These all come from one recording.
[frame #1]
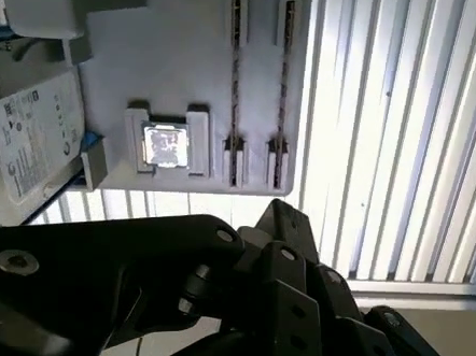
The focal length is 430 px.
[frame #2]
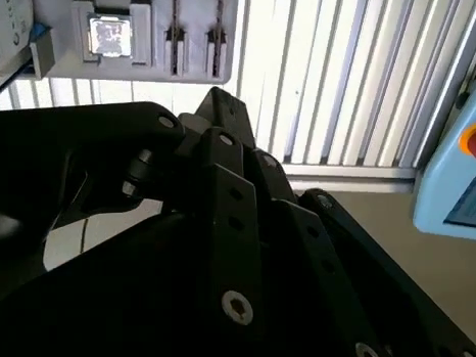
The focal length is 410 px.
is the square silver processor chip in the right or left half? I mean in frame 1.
left
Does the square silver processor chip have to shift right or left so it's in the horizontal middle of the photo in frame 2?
right
